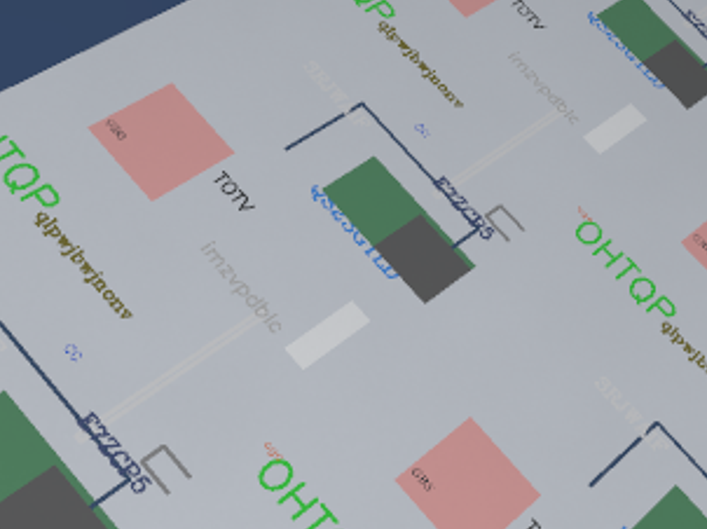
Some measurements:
How far away does pixel column 40, row 326 sit from the point where this was shot? Measure in centimeters. Round it. Leave out the unit.
19
Find the depth of pixel column 179, row 141. Measure in centimeters. Round it. Leave out the unit.
21
Compute the depth of pixel column 181, row 36 in camera coordinates. Measure in centimeters. Round it. Leave out the unit.
22
